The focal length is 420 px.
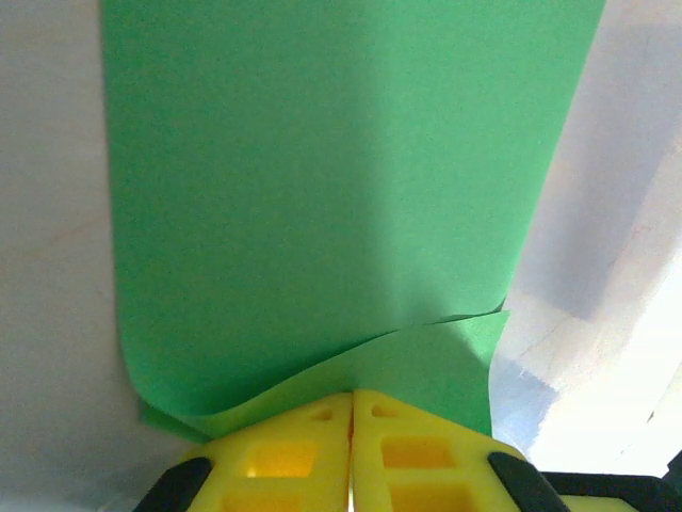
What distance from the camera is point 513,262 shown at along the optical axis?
11.4 cm

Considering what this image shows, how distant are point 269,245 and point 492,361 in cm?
10.0

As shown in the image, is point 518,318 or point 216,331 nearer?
point 216,331

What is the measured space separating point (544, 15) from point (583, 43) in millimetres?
19

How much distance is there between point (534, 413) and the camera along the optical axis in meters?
0.19

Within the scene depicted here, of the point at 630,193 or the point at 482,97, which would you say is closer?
the point at 482,97

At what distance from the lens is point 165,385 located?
0.199 ft

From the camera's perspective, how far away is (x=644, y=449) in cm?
56.7

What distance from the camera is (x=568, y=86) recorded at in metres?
0.10

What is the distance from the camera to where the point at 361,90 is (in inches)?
2.45

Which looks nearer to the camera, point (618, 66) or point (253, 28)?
point (253, 28)

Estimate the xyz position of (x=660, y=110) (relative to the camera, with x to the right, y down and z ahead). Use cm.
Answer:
(10.7, -4.9, 14.0)

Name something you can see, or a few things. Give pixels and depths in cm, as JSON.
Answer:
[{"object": "green paper", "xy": [319, 181], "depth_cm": 6.4}]

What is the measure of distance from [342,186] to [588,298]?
149mm

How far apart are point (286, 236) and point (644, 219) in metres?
0.18

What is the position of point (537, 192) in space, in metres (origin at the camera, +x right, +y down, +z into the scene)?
(0.051, -0.016, 0.108)

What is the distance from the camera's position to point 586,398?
0.25 meters

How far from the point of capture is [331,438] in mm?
69
